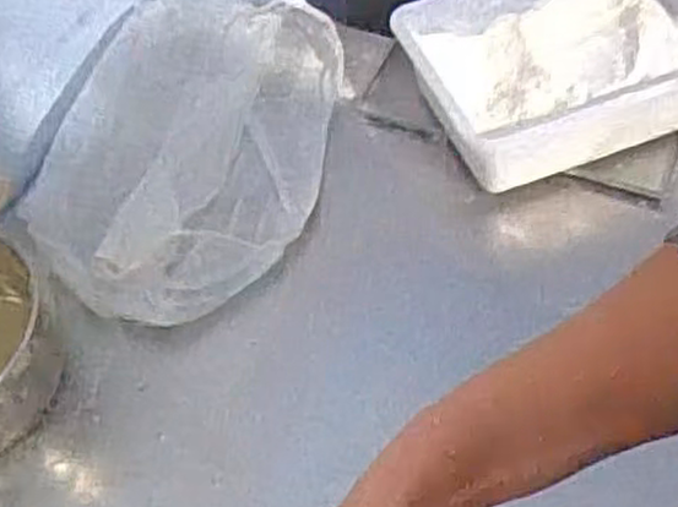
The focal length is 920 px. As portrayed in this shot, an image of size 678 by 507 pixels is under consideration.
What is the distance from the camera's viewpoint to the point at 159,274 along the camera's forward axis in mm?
888

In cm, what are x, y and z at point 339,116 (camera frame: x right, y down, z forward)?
(0.0, -14.8, 99.0)

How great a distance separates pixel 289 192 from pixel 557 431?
1.965 feet

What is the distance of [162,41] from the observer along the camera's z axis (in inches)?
39.38

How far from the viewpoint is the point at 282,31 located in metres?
1.052

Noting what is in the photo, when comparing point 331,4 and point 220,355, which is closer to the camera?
point 220,355

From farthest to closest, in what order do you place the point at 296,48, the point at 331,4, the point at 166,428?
the point at 331,4 > the point at 296,48 > the point at 166,428

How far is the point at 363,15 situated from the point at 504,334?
55.3 cm

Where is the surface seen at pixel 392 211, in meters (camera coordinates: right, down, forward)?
(0.056, -0.044, 0.945)

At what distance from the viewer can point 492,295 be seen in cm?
94.2

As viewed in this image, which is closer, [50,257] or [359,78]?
[50,257]

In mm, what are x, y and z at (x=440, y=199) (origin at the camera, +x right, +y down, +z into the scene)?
(107, -57, 957)

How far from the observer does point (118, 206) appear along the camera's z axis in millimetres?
905

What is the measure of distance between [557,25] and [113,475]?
0.644m

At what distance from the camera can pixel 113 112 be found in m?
0.946

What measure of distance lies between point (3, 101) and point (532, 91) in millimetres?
552

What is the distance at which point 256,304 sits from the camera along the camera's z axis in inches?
35.54

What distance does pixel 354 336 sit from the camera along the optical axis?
91.9 cm

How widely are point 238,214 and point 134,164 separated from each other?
0.116 metres

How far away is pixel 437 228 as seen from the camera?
947 millimetres

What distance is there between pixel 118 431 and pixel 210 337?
4.65 inches

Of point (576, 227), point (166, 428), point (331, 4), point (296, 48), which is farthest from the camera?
point (331, 4)

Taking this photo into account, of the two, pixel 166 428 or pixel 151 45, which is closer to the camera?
pixel 166 428
